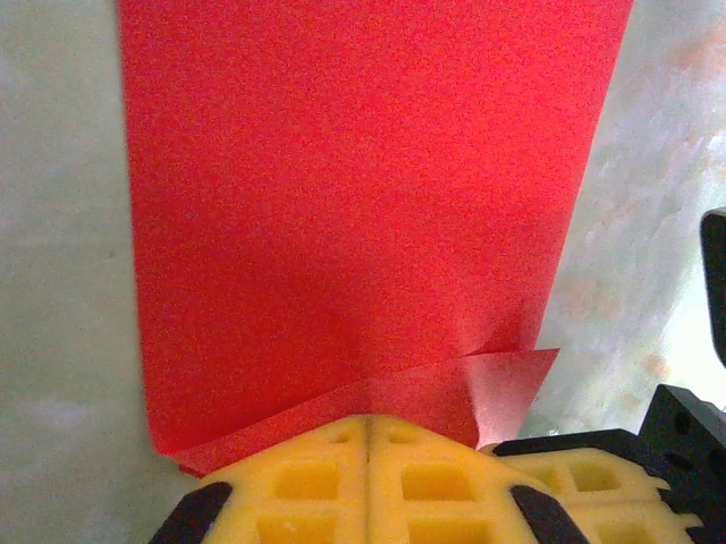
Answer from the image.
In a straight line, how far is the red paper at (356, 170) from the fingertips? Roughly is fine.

2 in

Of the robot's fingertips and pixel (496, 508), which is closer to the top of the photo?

the robot's fingertips

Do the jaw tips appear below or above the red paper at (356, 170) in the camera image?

below

